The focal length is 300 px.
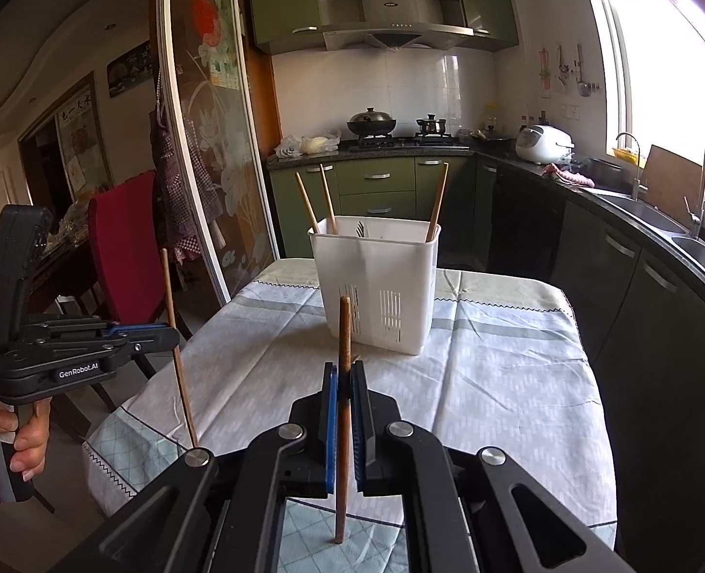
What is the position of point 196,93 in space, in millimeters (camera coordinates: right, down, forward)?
(-569, -735, 830)

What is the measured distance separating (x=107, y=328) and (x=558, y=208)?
1.272 m

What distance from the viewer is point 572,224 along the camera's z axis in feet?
2.765

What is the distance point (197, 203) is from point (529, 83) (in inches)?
83.90

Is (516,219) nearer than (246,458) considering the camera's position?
No

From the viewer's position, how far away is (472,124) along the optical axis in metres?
1.964

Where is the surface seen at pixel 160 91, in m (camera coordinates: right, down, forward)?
(-0.792, -0.849, 0.860)

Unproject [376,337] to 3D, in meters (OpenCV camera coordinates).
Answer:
(0.031, 0.066, 0.381)

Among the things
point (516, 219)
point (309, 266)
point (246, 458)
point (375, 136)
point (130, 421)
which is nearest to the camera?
point (246, 458)

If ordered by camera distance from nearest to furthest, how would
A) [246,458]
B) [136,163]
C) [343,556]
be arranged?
1. [246,458]
2. [343,556]
3. [136,163]

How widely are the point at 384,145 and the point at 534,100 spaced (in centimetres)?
112.7

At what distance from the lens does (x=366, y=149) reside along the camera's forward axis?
1693 mm

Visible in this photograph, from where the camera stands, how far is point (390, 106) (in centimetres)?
191.5

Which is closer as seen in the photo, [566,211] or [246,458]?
[246,458]

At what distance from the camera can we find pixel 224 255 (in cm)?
110.4

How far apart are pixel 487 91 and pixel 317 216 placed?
1.715 meters

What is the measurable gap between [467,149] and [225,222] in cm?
143.8

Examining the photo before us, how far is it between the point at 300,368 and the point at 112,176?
3.052 metres

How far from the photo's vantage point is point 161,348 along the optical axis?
18.3cm

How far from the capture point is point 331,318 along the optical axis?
398 mm

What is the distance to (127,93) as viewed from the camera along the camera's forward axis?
5.418ft

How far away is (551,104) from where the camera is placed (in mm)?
1305

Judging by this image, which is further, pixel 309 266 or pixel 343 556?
pixel 309 266
